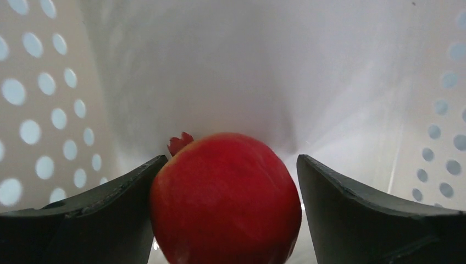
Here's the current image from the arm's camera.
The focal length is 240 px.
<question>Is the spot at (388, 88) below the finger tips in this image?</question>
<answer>no</answer>
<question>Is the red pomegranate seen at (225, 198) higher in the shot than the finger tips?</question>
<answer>no</answer>
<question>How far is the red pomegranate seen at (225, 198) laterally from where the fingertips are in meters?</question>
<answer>left 0.002 metres</answer>
